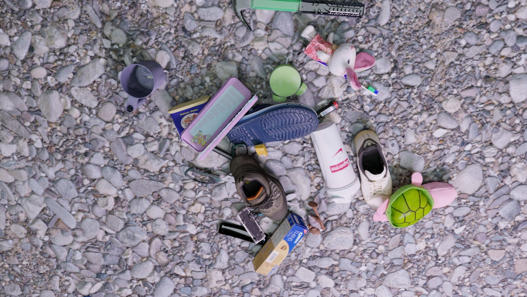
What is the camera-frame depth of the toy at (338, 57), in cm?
92.2
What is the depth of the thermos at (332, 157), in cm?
102.4
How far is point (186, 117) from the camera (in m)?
0.983
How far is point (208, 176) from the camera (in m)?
1.049
